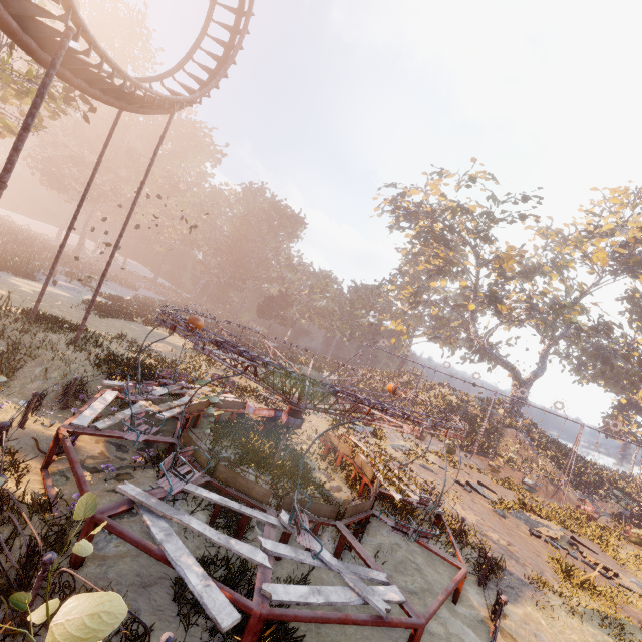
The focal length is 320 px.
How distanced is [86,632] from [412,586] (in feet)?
27.0

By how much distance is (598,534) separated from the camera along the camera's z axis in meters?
18.2

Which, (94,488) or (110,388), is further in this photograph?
(110,388)

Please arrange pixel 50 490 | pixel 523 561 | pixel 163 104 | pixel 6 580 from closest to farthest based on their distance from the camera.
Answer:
pixel 6 580
pixel 50 490
pixel 523 561
pixel 163 104

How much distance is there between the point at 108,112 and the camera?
168 ft

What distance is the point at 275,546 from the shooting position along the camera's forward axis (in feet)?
20.5

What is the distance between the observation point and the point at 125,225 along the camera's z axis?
47.3 ft

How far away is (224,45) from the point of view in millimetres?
17406

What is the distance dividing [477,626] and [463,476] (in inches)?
581

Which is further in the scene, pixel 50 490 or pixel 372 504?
pixel 372 504

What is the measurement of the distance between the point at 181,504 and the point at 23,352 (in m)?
9.50

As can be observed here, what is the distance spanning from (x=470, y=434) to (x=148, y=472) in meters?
31.1

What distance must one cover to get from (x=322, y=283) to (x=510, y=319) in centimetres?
4706

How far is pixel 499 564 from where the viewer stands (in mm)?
10195

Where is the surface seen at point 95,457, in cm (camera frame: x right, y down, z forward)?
(-627, 381, 894)

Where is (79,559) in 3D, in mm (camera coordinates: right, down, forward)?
(-4010, 3960, 5336)

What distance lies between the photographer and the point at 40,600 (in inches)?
186

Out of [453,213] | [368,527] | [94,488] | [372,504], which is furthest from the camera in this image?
[453,213]

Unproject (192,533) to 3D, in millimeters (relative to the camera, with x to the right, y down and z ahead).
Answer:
(-2891, 4758, 7199)

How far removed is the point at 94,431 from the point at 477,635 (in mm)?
10193

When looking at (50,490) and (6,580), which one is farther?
(50,490)

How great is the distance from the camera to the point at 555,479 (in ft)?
91.8

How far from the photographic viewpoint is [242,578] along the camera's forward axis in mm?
6316
